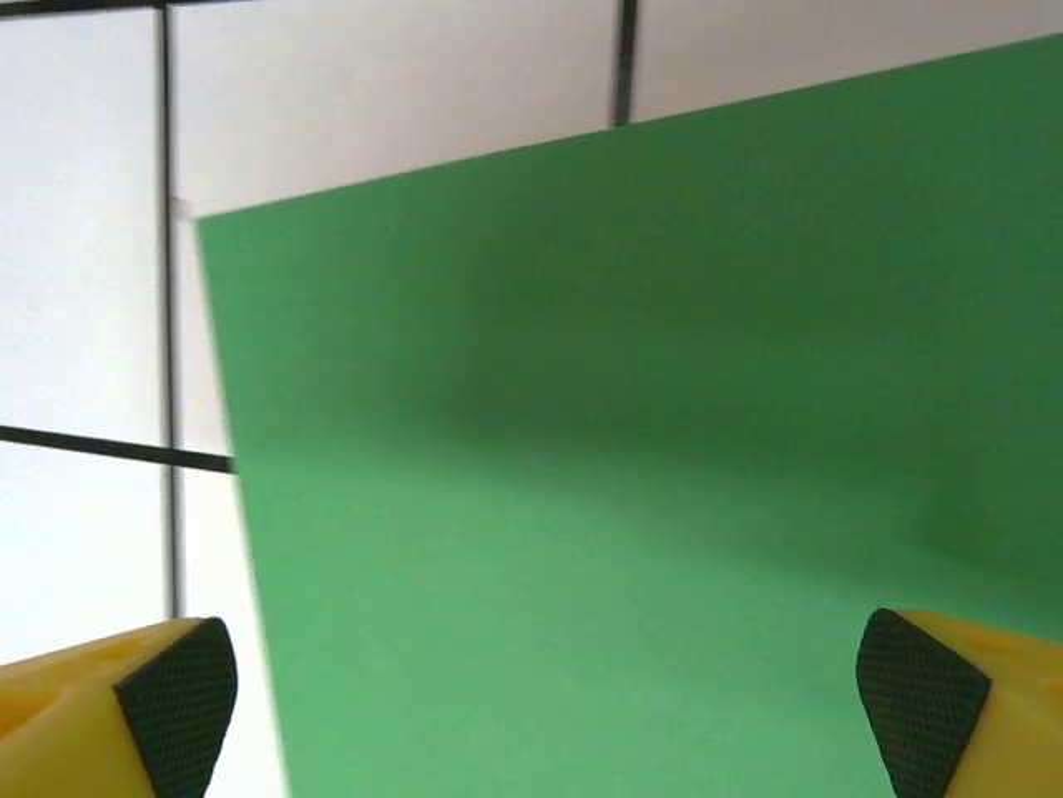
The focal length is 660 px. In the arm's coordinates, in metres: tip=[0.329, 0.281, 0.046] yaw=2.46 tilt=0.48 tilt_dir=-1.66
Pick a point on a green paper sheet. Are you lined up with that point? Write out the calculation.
Green paper sheet: pixel (607, 416)
Going straight down, the gripper lands at: (594, 571)
Offset right in the picture ≈ 0.002 m
Offset up in the picture ≈ 0.030 m
Picture right, in the arm's axes = (cos(yaw), sin(yaw)) = (cos(2.46), sin(2.46)) = (-0.777, 0.630)
Picture up, in the arm's axes = (-sin(yaw), cos(yaw)) = (-0.630, -0.777)
Move = offset right × picture right + offset up × picture up = 0.002 × (-0.777, 0.630) + 0.030 × (-0.630, -0.777) = (-0.020, -0.022) m
New position = tip + move = (0.329, 0.281) + (-0.020, -0.022) = (0.309, 0.259) m
Distance to move = √((-0.020)² + (-0.022)²) = 0.030 m
Lined up (within 0.02 m)? 0.030 ≥ 0.02, so no
